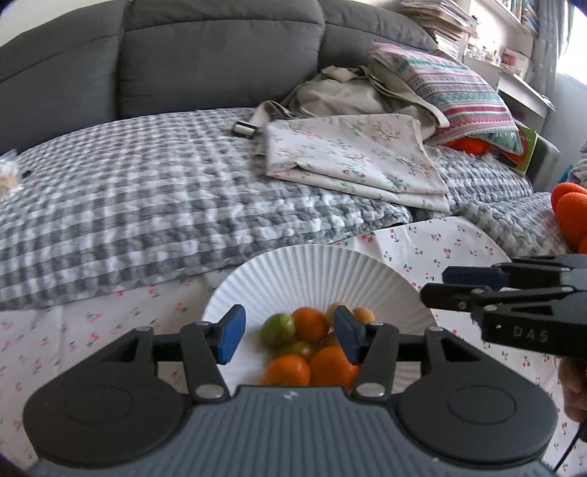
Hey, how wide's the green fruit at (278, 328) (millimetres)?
32 mm
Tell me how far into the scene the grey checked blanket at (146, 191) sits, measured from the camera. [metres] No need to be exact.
0.30 m
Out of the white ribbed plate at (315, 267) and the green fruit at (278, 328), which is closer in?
the green fruit
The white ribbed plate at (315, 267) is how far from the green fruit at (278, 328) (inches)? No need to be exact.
3 in
